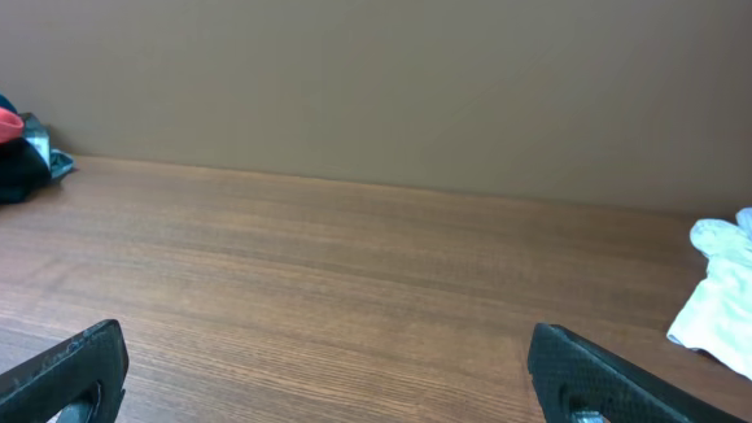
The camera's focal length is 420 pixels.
the white cloth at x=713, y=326 offset left or right of the gripper (centimeters)	right 32.6
the white cloth offset from the fingertips along pointing direction (centimeters)	21.0
